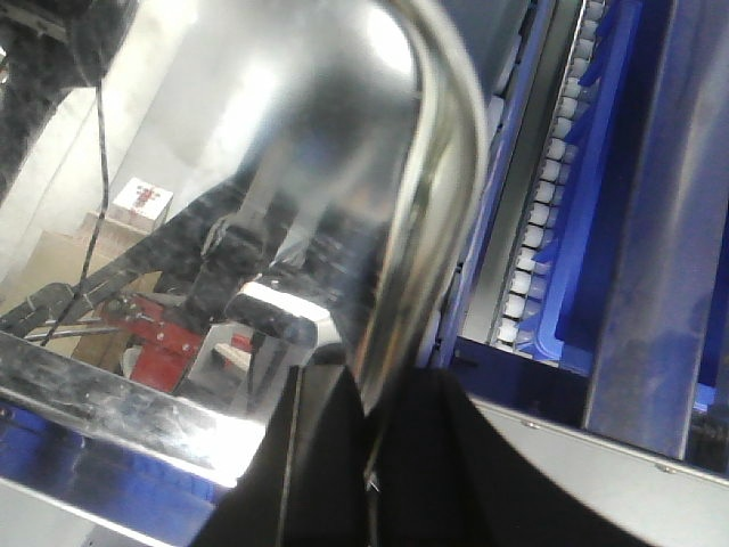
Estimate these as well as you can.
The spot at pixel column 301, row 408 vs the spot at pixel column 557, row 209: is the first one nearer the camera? Yes
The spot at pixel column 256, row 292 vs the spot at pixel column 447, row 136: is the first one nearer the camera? No
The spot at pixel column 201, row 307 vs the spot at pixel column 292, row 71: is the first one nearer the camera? No
